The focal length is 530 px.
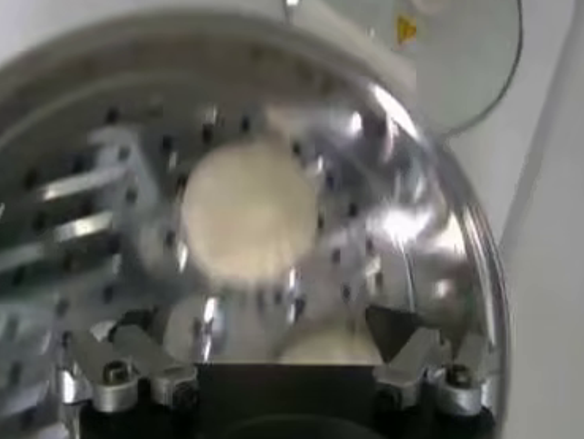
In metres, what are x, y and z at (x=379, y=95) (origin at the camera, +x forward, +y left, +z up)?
(0.269, -0.044, 0.063)

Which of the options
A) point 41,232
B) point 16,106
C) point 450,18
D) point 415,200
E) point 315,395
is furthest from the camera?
point 450,18

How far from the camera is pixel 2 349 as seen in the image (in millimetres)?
248

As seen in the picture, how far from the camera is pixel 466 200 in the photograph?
0.286 m

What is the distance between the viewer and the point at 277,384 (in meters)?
0.157

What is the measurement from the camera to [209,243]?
0.922ft

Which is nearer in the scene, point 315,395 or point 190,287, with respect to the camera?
point 315,395

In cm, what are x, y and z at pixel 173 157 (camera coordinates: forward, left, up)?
(28.8, 6.7, 3.4)

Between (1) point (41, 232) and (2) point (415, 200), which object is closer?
(1) point (41, 232)

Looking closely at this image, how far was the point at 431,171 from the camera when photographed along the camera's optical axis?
288 mm

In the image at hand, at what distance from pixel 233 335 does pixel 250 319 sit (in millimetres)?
13

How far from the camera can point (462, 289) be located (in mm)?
303

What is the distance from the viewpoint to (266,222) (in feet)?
0.911

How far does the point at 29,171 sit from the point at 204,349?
5.21 inches

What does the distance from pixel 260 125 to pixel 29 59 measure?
139 millimetres

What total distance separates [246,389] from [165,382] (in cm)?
2.5

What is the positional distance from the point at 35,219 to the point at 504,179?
1.603 feet

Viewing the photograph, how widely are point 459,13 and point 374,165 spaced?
0.351m

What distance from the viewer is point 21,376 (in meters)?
0.250

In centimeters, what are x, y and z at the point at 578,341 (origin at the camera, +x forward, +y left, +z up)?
(58.4, -29.9, -12.7)

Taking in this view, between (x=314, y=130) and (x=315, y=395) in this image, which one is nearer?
(x=315, y=395)

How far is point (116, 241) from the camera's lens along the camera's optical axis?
0.895ft

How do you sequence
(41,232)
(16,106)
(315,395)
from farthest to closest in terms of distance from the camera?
1. (41,232)
2. (16,106)
3. (315,395)
